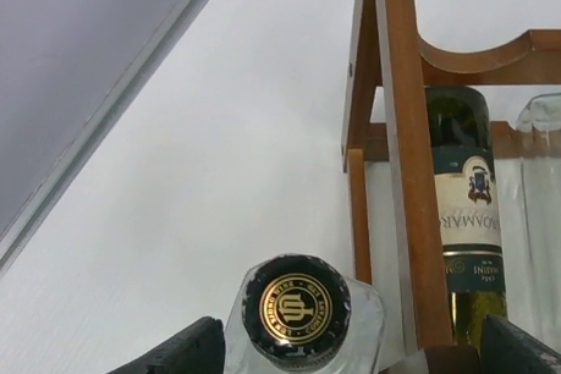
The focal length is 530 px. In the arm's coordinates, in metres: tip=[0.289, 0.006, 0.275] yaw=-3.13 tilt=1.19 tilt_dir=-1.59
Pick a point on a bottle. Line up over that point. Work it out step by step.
Bottle: at (296, 314)
Where the gripper would land: (349, 328)
Offset right in the image ≈ -0.015 m
Offset up in the image ≈ 0.000 m
Image right, in the arm's axes = (cos(yaw), sin(yaw)) = (cos(-3.13), sin(-3.13)) = (-1.000, -0.012)
Image up, in the arm's axes = (-sin(yaw), cos(yaw)) = (0.012, -1.000)
Move = offset right · image right + offset up · image up = -0.015 · (-1.000, -0.012) + 0.000 · (0.012, -1.000) = (0.015, 0.000) m
New position = tip + move = (0.289, 0.006) + (0.015, 0.000) = (0.304, 0.006) m
Distance to move = √(0.015² + 0.000²) = 0.015 m
Lined up already (within 0.02 m)? 0.015 < 0.02, so yes
